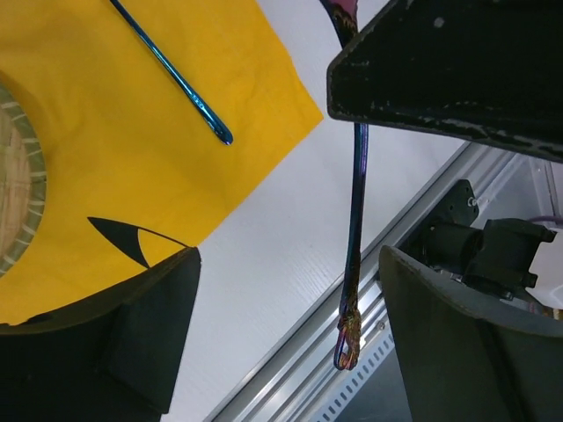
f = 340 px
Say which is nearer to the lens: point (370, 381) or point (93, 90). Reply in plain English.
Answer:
Point (93, 90) is in front.
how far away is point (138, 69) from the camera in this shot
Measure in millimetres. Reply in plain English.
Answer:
251mm from the camera.
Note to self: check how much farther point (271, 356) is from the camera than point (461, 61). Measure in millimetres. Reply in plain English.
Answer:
Point (271, 356) is 309mm farther back.
